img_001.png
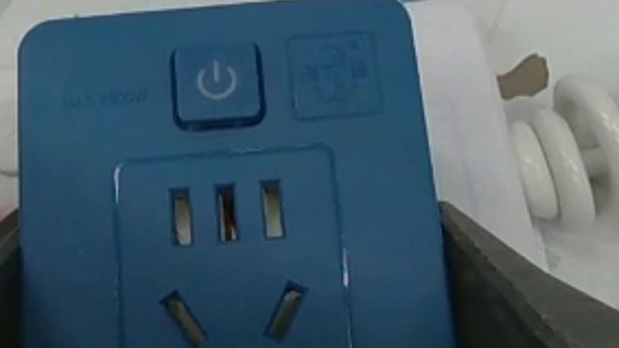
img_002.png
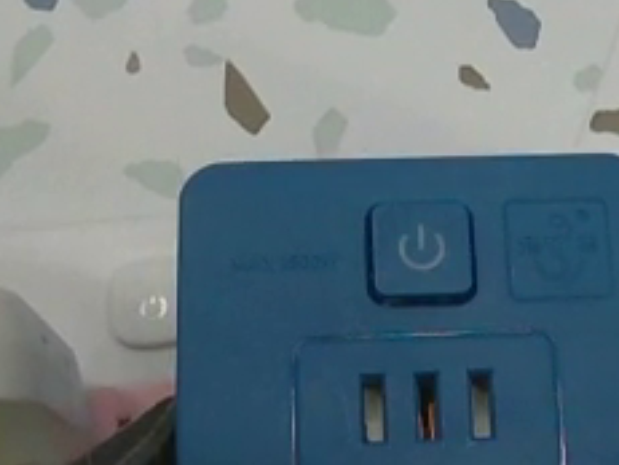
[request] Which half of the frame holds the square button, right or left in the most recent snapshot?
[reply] Right.
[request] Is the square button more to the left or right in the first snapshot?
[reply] Left.
